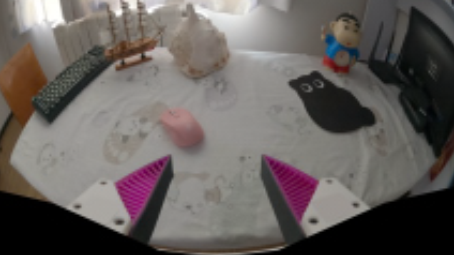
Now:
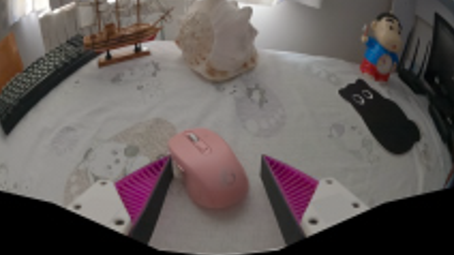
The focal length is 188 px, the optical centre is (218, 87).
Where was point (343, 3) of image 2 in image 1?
[314, 3]
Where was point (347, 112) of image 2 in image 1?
[291, 97]
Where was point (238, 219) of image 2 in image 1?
[197, 153]
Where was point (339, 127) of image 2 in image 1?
[278, 107]
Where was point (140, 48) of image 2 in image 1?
[145, 55]
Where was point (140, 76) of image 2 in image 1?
[146, 75]
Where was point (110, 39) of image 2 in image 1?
[123, 51]
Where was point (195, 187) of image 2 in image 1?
[175, 134]
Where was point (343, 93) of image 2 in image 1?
[292, 83]
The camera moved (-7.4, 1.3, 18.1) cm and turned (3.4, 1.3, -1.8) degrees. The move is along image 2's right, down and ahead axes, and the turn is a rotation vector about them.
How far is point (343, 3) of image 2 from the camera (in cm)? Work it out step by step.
Same point in image 1: (314, 3)
Lens distortion: too large to triangulate
Estimated depth ≈ 59.4 cm
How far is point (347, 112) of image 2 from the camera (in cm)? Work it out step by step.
Same point in image 1: (291, 97)
Lens distortion: too large to triangulate
Estimated depth ≈ 30.4 cm
